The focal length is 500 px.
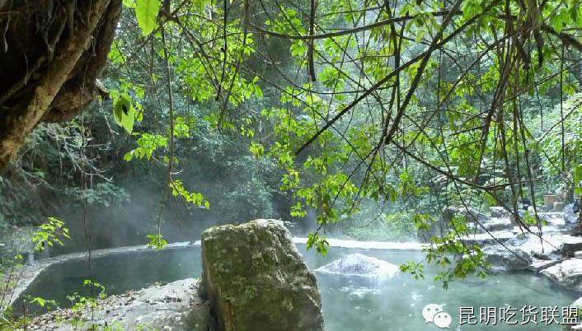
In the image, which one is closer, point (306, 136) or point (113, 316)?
point (306, 136)

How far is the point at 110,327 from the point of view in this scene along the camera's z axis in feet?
13.9

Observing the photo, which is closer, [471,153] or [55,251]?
[471,153]

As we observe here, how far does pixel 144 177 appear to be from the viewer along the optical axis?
14.9 metres

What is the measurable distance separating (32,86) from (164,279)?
9682 mm

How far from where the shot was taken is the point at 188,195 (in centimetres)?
326

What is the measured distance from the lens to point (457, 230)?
2843 mm

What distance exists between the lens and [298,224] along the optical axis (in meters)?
16.9

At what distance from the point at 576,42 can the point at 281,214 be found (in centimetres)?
1544

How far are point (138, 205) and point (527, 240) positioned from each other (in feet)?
35.3

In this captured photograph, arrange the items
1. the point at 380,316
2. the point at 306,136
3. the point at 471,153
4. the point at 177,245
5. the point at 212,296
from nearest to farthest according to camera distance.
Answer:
the point at 471,153 → the point at 306,136 → the point at 212,296 → the point at 380,316 → the point at 177,245

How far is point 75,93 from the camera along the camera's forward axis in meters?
1.80

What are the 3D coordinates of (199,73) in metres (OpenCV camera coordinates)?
(-0.70, -0.71, 3.80)

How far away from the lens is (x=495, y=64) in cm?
300

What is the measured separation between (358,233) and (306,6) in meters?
8.58

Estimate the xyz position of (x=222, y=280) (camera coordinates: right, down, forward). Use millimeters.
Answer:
(-696, 1162, 5002)

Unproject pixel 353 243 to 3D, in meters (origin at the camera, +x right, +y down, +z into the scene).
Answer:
(1.83, 2.29, 14.62)

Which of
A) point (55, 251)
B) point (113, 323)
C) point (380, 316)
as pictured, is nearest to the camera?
point (113, 323)

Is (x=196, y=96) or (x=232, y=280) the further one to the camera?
(x=232, y=280)

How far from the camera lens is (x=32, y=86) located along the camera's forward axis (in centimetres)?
158

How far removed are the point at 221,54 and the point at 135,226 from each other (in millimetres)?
12350

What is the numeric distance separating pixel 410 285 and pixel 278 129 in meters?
7.25

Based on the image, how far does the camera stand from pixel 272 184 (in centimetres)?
1616
